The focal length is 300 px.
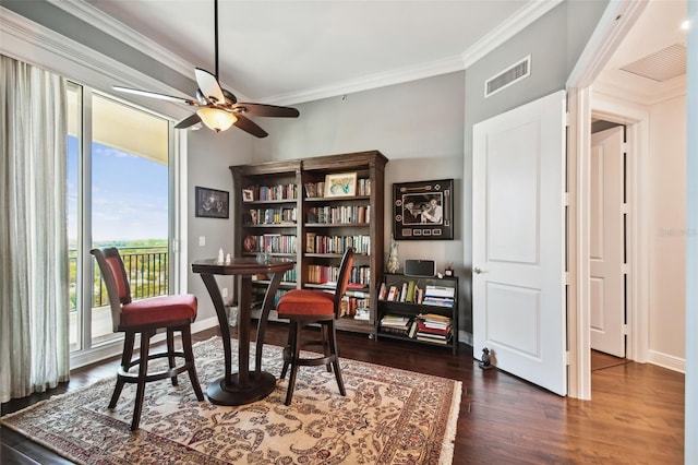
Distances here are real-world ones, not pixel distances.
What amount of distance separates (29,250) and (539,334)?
379cm

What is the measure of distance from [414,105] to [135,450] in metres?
3.74

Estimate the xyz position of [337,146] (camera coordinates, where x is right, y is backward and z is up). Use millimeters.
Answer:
(-149, -3861, 1113)

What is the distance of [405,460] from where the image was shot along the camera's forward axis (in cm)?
148

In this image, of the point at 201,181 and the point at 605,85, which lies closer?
the point at 605,85

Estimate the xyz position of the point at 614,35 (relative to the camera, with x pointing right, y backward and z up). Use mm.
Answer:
(1453, -1625, 1077)

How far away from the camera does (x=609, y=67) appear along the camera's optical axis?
2.46 m

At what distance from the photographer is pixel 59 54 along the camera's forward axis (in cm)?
228

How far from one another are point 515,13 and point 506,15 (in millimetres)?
68

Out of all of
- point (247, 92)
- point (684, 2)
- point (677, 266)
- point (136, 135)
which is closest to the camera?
point (684, 2)

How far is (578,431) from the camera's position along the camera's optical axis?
1721 millimetres

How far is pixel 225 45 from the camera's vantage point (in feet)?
9.83

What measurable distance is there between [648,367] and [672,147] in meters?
1.94

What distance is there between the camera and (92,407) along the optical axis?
74.7 inches

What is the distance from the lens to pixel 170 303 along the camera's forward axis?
1.88 m

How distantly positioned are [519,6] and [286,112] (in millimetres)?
2123

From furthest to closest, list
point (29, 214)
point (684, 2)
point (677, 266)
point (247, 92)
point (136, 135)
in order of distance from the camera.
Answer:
point (247, 92), point (136, 135), point (677, 266), point (29, 214), point (684, 2)

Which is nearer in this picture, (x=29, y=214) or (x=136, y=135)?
(x=29, y=214)

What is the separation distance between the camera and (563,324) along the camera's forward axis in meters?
2.12

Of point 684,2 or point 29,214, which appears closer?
point 684,2

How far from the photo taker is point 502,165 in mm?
2535

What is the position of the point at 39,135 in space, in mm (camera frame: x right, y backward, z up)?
(-2261, -2172, 706)

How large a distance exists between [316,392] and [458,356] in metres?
1.46
